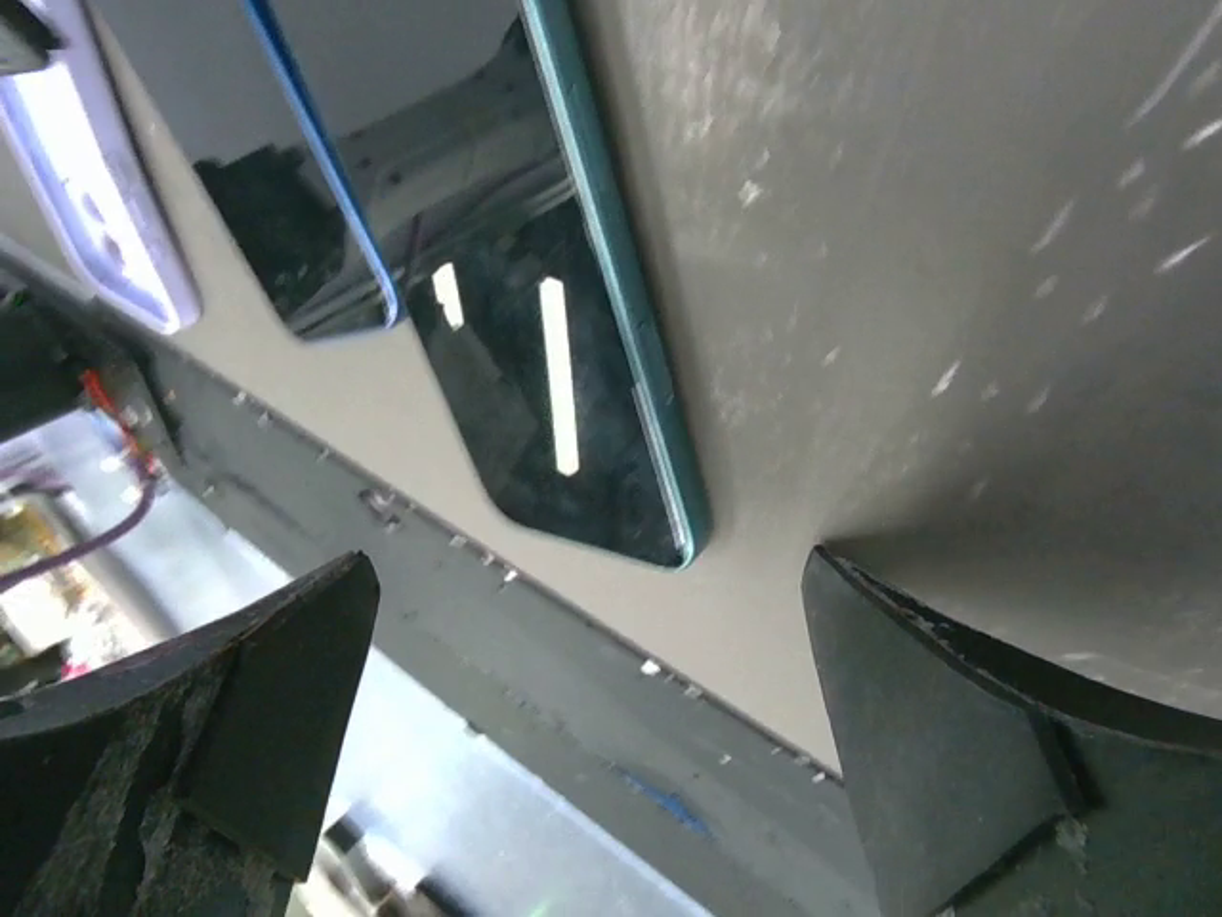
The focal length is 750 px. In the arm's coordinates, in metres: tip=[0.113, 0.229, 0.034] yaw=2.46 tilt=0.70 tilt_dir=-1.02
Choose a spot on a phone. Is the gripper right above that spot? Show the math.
Phone: pixel (447, 123)
Where the gripper would land: (652, 513)
Error right in the picture ≈ -0.047 m
Error up in the picture ≈ 0.072 m
Picture right, in the arm's axes = (cos(yaw), sin(yaw)) = (cos(2.46), sin(2.46)) = (-0.777, 0.630)
Picture up, in the arm's axes = (-sin(yaw), cos(yaw)) = (-0.630, -0.777)
Move = error right * picture right + error up * picture up = -0.047 * (-0.777, 0.630) + 0.072 * (-0.630, -0.777) = (-0.009, -0.086) m
Target = tip + move = (0.113, 0.229) + (-0.009, -0.086) = (0.104, 0.143) m
Distance to move = sqrt((-0.009)^2 + (-0.086)^2) = 0.086 m
Lined up (within 0.02 m)? 0.086 >= 0.02, so no
